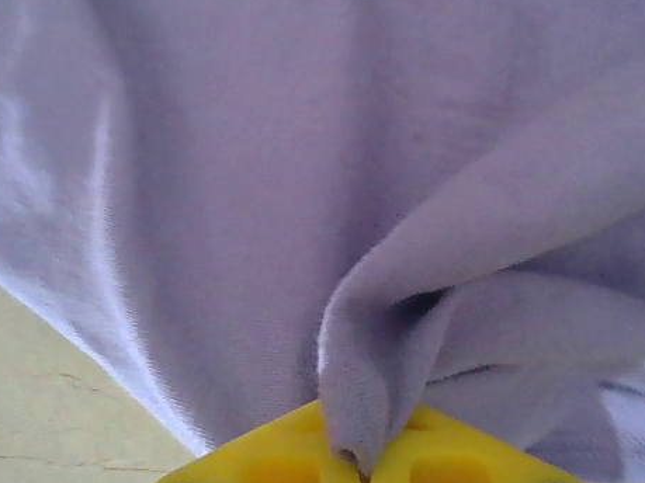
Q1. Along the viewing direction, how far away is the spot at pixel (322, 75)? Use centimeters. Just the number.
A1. 19.3

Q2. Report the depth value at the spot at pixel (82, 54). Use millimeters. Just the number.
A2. 212

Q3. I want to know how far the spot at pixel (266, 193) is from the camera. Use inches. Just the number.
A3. 7.9

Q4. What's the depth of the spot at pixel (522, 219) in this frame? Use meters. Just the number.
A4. 0.141

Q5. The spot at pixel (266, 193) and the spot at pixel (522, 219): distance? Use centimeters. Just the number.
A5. 9.5

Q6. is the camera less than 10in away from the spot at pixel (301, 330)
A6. yep

